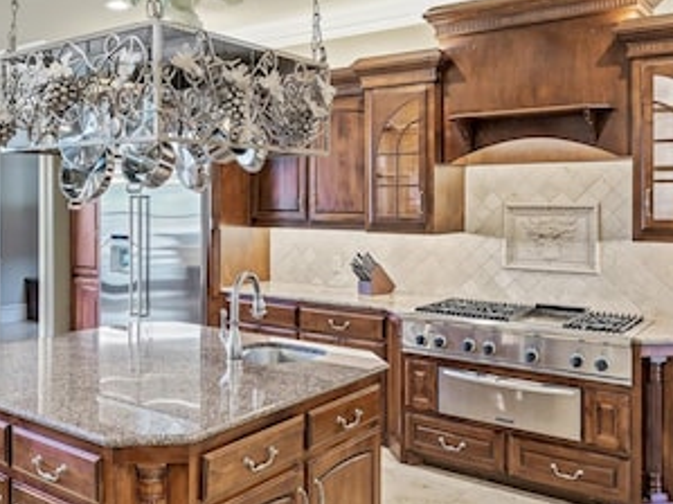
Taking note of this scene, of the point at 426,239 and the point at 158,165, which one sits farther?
the point at 426,239

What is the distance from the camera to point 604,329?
372 cm

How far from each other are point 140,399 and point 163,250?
3.29 meters

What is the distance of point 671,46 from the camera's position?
3714 mm

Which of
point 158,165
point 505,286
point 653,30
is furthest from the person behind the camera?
point 505,286

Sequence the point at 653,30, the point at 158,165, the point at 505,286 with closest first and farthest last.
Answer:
the point at 158,165 → the point at 653,30 → the point at 505,286

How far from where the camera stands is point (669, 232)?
3813mm

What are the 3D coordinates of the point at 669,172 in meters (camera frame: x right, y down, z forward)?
(1.61, -0.40, 3.79)

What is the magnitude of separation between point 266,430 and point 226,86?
3.65ft

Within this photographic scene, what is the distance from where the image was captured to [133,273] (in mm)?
5549

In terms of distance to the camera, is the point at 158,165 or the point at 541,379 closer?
the point at 158,165

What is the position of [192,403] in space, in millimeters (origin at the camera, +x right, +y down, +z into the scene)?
(-451, 466, 2235)

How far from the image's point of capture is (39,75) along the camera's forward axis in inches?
91.0

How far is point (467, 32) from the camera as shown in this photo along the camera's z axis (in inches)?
170

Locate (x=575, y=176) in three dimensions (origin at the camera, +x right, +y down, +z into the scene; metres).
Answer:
(1.35, -0.45, 4.38)

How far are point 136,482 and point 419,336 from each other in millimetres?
2432

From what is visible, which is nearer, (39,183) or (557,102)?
(557,102)

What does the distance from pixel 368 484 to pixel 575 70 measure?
2.49 metres

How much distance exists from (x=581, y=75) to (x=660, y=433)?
1.83 metres

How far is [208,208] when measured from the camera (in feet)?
16.8

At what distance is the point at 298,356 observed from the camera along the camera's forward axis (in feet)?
9.98

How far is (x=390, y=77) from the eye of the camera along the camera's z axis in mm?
4524

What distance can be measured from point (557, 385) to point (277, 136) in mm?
2023
